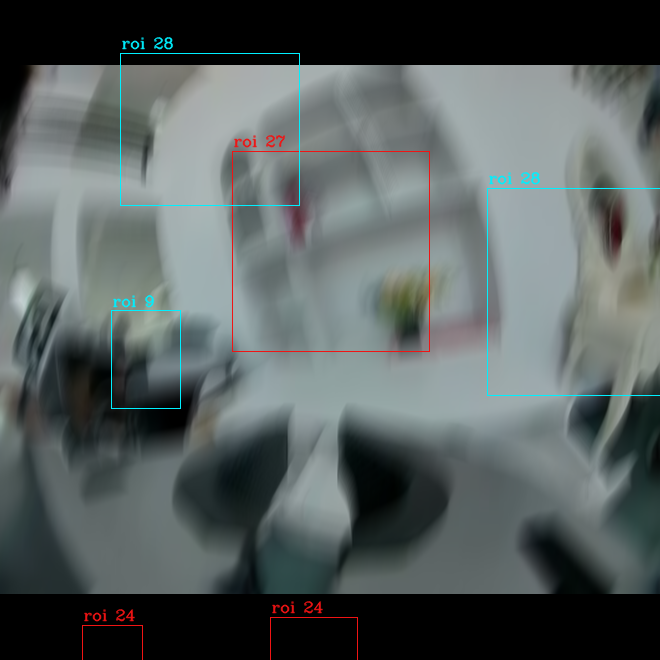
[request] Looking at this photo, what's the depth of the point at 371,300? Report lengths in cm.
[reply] 80.5 centimetres
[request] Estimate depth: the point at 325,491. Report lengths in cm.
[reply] 35.4 centimetres
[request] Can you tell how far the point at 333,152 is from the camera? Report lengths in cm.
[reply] 56.2 centimetres
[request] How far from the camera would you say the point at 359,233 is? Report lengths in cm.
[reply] 74.9 centimetres
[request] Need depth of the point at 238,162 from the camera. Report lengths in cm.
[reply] 61.7 centimetres
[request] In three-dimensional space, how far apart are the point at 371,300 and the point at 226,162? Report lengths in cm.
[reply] 95.5 centimetres
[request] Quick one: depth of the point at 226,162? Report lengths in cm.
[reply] 63.0 centimetres
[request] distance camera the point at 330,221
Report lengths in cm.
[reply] 81.6 centimetres
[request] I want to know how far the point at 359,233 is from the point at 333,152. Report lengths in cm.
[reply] 34.9 centimetres
